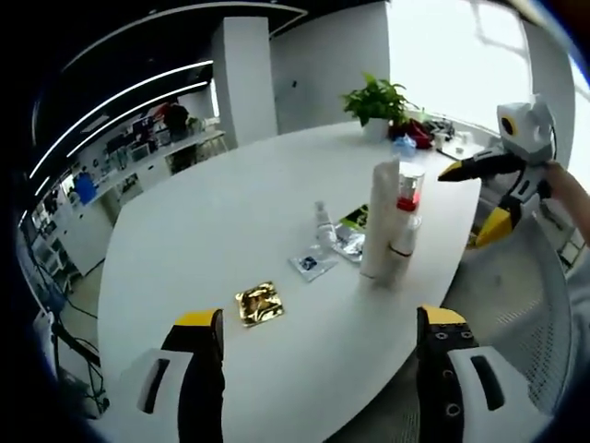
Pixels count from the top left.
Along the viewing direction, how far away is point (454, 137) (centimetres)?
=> Approximately 116.8cm.
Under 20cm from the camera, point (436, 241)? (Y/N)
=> N
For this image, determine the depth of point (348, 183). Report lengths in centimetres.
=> 53.7cm or so.
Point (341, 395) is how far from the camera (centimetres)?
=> 15.6cm, roughly.
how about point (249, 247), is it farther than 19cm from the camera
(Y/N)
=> Y
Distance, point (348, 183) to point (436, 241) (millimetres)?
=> My estimate is 294mm.
